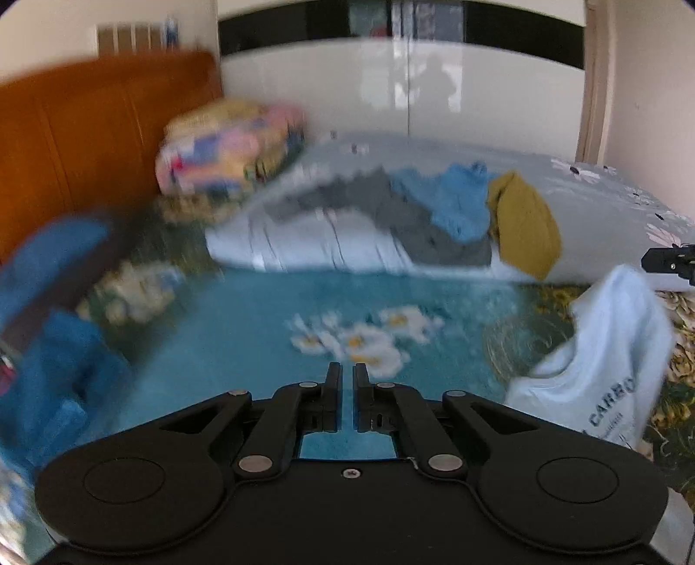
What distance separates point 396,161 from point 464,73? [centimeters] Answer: 88.9
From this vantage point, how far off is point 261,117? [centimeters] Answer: 112.8
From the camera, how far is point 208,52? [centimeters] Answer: 118.7
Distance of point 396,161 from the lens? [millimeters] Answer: 1059
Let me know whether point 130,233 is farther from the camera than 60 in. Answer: No
